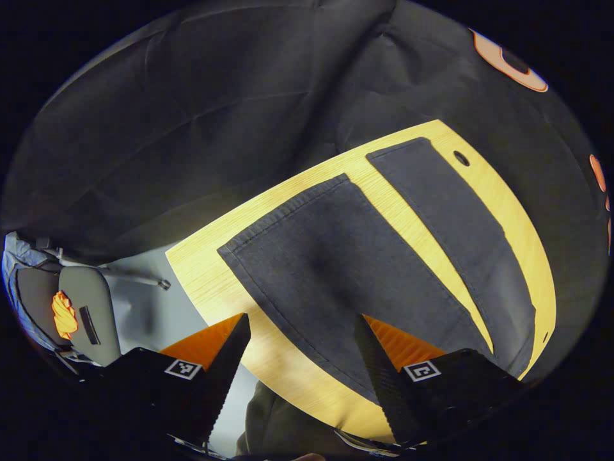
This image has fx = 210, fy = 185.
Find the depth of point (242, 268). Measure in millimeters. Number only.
221
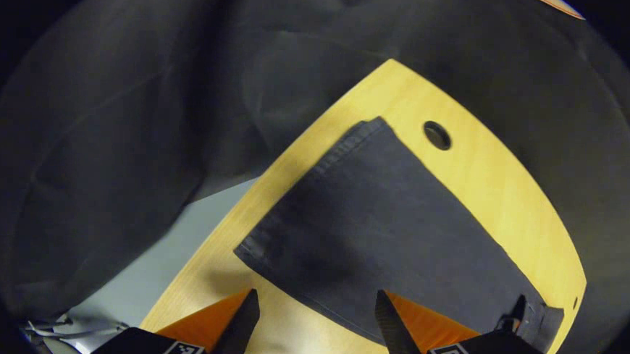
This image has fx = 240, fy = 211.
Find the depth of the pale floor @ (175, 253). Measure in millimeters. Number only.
816
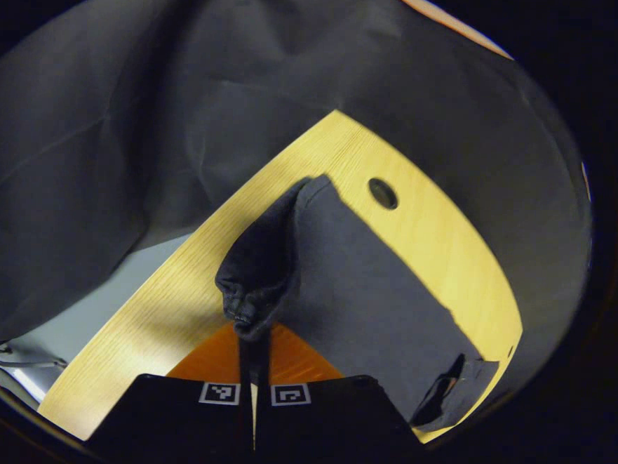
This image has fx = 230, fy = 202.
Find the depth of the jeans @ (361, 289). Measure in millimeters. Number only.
221
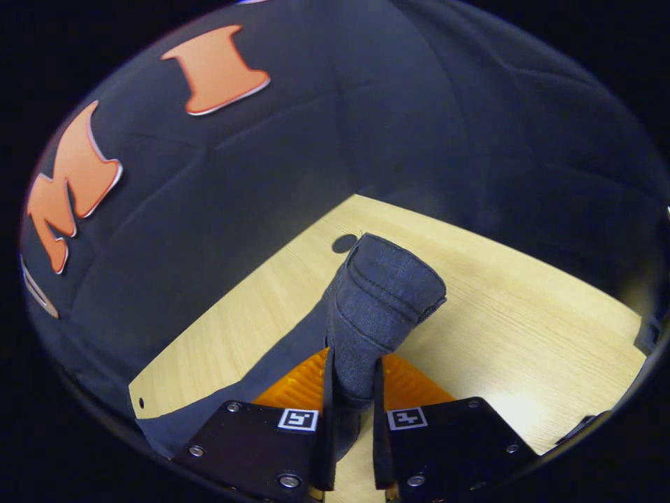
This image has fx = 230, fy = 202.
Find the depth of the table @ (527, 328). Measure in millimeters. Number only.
174
